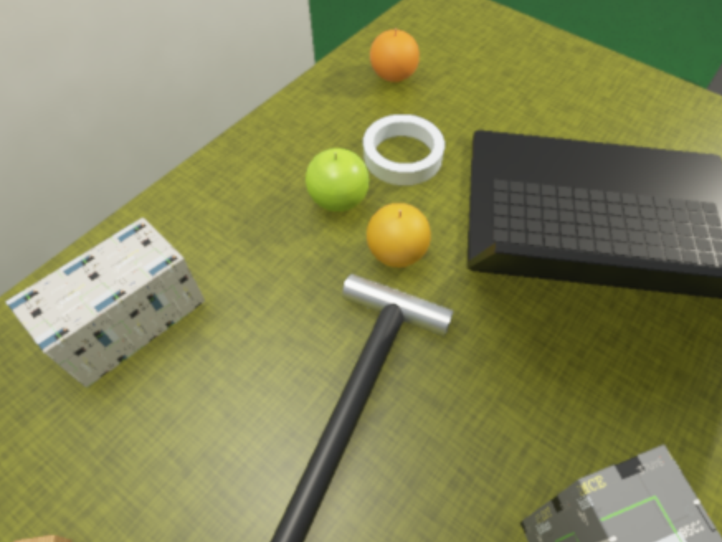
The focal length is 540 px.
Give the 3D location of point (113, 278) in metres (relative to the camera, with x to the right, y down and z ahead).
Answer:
(-0.216, 0.006, 0.490)

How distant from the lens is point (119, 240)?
51.3cm

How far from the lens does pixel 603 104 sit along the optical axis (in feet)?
2.381

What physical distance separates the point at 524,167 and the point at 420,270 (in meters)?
0.196

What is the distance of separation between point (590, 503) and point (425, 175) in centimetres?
42.6

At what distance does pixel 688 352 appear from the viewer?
1.704ft

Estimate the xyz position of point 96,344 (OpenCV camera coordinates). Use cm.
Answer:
(-23.0, 6.4, 49.1)

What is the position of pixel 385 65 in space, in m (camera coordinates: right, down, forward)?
(0.034, -0.274, 0.716)

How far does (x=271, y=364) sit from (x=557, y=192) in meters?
0.379

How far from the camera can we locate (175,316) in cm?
54.6

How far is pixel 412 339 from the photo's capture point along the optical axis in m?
0.536

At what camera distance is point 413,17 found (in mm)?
844

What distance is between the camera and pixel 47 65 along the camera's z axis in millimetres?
812

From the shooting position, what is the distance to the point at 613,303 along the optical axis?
553mm

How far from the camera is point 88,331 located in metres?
0.474
